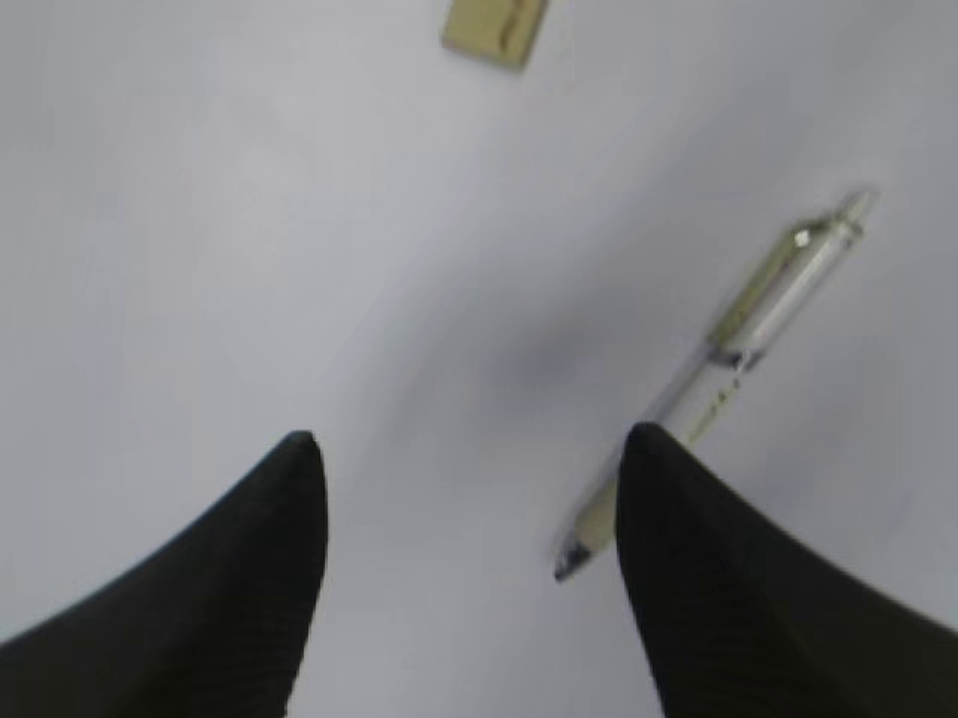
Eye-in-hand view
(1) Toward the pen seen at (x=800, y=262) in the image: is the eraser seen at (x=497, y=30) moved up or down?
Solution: Down
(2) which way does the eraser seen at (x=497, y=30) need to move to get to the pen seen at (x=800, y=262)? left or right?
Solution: Right
